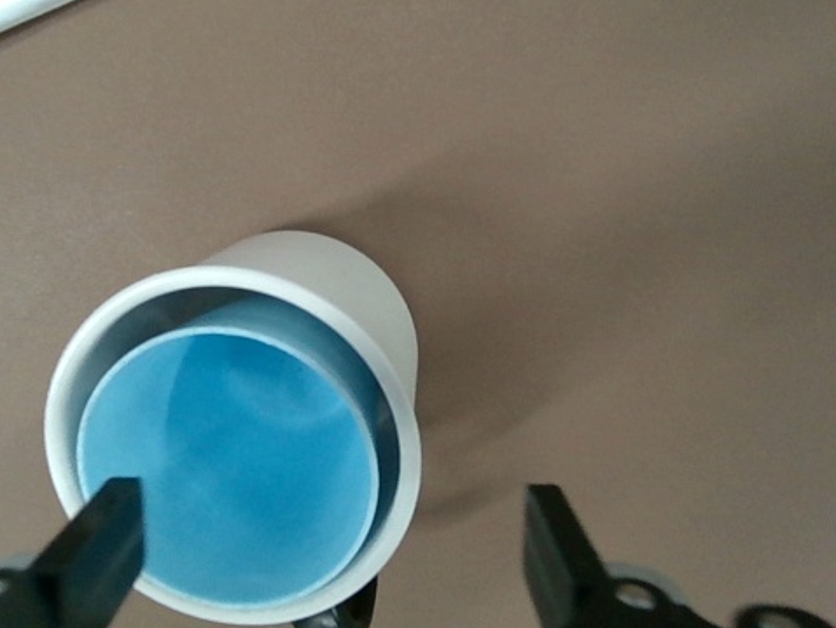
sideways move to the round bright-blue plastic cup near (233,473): Left: 0.032 metres
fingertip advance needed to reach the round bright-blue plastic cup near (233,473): 0.036 metres
